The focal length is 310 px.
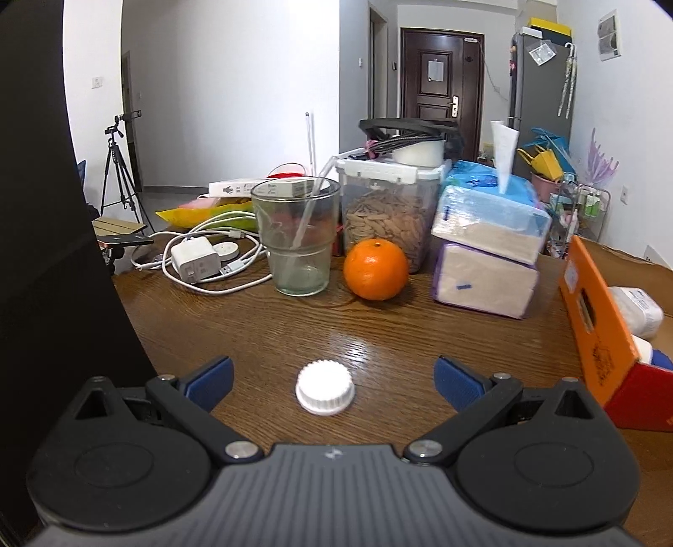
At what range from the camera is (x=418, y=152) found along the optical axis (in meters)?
0.32

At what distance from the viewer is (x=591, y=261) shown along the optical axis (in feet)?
0.81

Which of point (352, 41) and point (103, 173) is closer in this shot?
point (103, 173)

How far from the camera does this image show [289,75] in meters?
2.27

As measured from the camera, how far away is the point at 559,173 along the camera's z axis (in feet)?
5.92

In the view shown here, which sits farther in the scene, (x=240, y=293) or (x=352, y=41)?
(x=352, y=41)

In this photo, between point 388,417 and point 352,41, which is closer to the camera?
point 388,417

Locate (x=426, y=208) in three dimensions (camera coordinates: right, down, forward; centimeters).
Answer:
(9.7, -7.7, 31.9)

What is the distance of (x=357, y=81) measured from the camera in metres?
2.56

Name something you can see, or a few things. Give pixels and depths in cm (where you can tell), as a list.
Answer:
- clear snack jar (385,219)
- black panel (51,232)
- straw (298,237): 29.4 cm
- wooden table (253,328): 28.6 cm

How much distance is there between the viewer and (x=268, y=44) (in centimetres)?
214.9

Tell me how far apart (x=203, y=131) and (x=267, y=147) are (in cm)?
85.1

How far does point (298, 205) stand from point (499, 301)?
216mm

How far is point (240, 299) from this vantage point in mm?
325

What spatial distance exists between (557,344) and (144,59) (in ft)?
14.52

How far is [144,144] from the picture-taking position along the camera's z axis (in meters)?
3.25

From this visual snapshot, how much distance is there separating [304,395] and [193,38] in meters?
3.64

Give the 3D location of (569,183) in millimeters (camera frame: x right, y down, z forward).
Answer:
(1535, -636, 1566)
